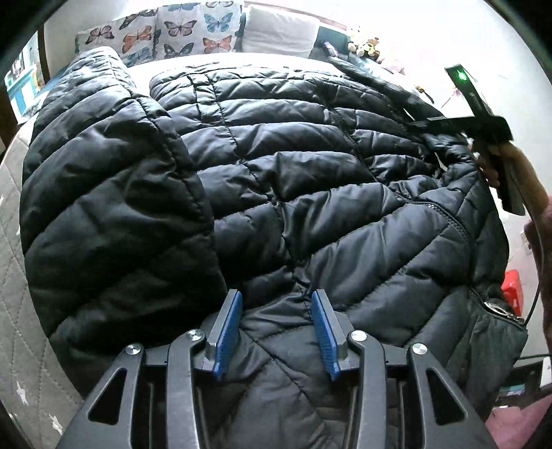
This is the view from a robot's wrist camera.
1. Quick one: depth of the black jacket @ (293,172) in inches? Roughly is fine.
about 6 inches
2. is pixel (186,195) behind pixel (166,88) depth-wise
no
3. Tell me the distance from the camera to pixel (157,75). Measure in inches. Roughly is fine.
about 7 inches
4. What's the camera's distance to pixel (235,267) in inches? Roughly is fine.
about 5 inches
